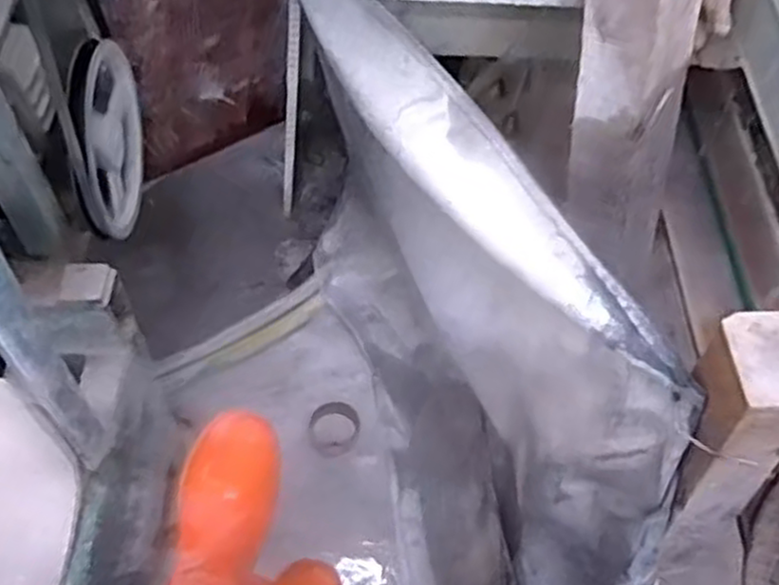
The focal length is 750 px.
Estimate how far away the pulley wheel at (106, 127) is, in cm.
83.4
